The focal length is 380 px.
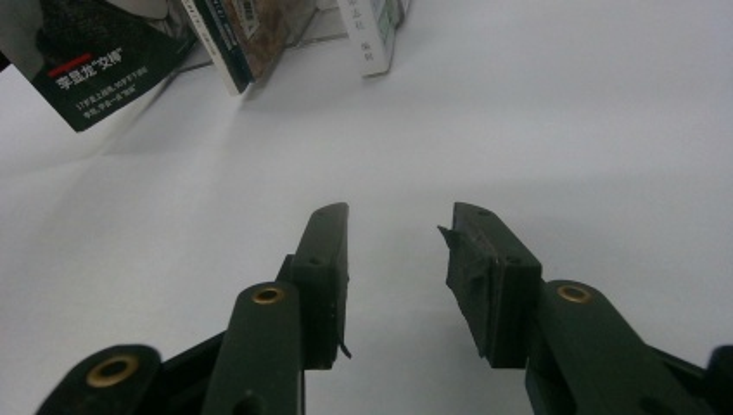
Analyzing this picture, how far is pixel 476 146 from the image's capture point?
0.546 ft

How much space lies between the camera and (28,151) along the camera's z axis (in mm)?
329

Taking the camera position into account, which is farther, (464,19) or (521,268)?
(464,19)

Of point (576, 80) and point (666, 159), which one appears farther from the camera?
point (576, 80)

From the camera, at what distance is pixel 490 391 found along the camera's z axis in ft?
0.355

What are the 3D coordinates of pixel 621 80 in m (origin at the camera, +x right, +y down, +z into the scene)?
(0.111, -0.056, 0.163)

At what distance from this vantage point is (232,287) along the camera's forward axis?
161mm

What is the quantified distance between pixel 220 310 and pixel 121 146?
7.48 inches

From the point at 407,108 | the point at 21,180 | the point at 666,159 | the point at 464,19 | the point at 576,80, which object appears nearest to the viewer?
the point at 666,159

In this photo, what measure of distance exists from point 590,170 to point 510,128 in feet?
0.126

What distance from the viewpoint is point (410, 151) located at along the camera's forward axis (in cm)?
17.7

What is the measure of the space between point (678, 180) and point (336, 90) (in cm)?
17.2

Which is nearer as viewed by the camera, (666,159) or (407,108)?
(666,159)

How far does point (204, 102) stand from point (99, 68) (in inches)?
2.68

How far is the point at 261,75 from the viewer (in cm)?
27.1

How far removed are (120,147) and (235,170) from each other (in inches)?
4.98

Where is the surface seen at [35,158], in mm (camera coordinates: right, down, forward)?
(-280, -42, 315)

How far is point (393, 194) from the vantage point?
164 mm

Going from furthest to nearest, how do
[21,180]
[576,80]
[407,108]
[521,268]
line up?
[21,180] > [407,108] > [576,80] > [521,268]

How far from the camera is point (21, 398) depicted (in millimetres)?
161

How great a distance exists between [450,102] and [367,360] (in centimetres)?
12.9

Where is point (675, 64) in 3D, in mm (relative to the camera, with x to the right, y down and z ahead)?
(131, -61, 159)

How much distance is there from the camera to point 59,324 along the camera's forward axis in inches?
7.14
